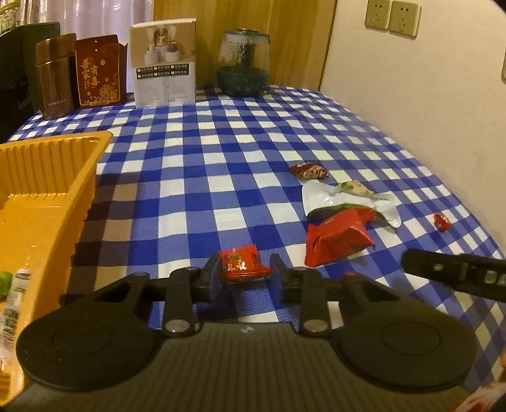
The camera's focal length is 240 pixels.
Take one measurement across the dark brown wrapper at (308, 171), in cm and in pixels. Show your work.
Actual size ≈ 4.7 cm
Edge pixels: (291, 172), (327, 170)
Size in the image = √((327 - 291)² + (172 - 170)²) = 36 px
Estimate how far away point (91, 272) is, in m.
0.160
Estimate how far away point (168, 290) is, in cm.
8.0
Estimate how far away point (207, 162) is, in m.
0.299
